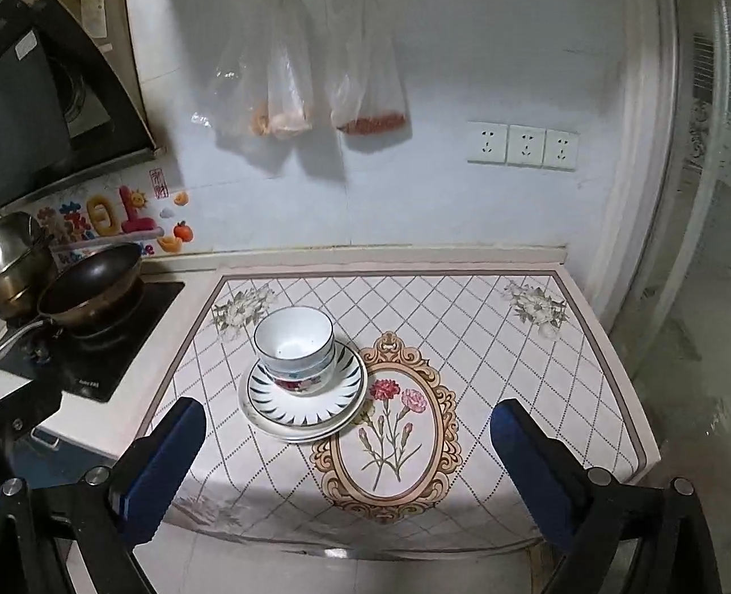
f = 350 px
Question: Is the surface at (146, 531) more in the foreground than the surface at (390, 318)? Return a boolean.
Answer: True

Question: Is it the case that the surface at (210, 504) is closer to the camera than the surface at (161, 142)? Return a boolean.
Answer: True

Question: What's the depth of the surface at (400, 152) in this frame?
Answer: Approx. 69.1 cm

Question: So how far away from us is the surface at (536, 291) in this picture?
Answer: Approx. 73.3 cm

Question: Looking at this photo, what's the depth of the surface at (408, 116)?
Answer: Approx. 64.0 cm

